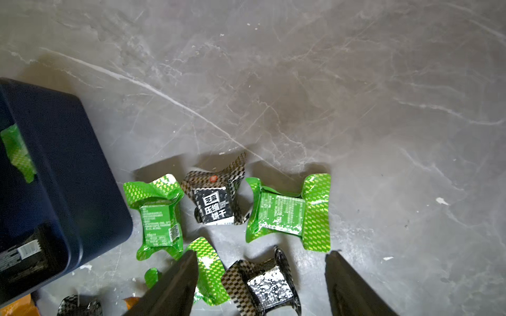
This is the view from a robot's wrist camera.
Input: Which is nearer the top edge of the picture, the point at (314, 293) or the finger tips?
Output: the finger tips
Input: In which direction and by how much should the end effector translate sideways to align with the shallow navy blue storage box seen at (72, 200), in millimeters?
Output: left 171 millimeters
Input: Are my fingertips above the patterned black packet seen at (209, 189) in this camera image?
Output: no
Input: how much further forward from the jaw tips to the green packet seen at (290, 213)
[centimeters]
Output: 6.5 centimeters
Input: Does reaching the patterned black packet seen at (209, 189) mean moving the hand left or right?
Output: left
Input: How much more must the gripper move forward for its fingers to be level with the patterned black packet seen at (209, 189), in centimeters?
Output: 7.0 centimeters
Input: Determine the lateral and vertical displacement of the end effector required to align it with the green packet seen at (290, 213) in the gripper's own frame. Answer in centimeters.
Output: right 3.1 centimeters; down 2.9 centimeters
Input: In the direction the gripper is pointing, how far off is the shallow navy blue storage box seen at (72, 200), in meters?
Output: 0.066 meters
